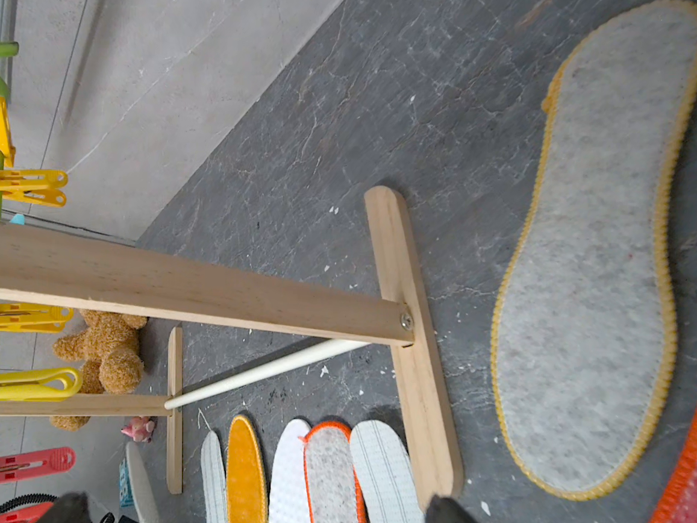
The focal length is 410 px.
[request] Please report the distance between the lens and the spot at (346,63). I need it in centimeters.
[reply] 42.3 cm
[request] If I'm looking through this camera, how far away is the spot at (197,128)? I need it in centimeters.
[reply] 60.0 cm
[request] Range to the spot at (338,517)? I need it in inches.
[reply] 12.5 in
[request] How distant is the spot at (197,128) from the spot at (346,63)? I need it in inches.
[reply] 11.4 in
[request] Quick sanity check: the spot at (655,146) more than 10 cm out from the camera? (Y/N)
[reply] Y
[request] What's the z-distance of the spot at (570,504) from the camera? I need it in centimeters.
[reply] 23.4 cm
